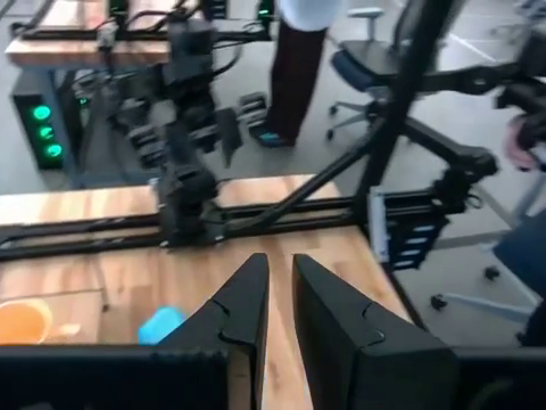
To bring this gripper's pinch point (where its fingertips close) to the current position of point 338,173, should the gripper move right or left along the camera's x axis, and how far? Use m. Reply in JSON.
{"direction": "right", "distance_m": 0.119}

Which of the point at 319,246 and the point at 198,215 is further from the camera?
the point at 319,246

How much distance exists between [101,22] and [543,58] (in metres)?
1.60

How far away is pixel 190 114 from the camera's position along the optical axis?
0.49m

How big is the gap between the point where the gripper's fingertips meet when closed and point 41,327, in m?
0.46

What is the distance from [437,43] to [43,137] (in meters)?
1.99

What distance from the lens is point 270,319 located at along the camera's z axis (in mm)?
636

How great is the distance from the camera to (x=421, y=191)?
35.91 inches

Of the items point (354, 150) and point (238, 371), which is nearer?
point (238, 371)

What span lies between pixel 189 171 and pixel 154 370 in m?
0.56

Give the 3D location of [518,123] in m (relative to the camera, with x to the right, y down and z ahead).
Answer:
(0.456, -0.152, 0.710)

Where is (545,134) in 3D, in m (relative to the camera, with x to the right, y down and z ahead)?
(0.479, -0.123, 0.672)

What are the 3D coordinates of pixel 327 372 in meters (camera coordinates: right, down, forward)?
(0.010, 0.032, 0.071)

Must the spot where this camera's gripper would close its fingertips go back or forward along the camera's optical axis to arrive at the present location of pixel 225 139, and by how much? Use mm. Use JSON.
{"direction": "forward", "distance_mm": 385}

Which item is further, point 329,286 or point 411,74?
point 411,74

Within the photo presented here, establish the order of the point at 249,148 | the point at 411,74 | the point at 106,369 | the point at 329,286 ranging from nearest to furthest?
the point at 106,369 → the point at 329,286 → the point at 411,74 → the point at 249,148

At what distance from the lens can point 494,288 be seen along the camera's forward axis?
1863 millimetres

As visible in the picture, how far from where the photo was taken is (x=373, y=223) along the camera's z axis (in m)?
0.77

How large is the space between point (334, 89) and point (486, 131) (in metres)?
1.24

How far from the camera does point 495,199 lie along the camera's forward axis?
2351 mm

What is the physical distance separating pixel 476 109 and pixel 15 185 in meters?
3.51

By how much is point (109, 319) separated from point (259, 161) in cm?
180.8

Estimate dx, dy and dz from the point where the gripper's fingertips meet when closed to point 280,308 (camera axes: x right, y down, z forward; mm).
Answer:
(9, 163, 546)

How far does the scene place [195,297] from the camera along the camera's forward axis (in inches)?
25.57

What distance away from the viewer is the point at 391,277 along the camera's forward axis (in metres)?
0.74

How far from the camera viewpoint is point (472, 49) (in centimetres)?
450.3

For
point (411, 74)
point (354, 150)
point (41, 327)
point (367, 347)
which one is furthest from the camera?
point (354, 150)
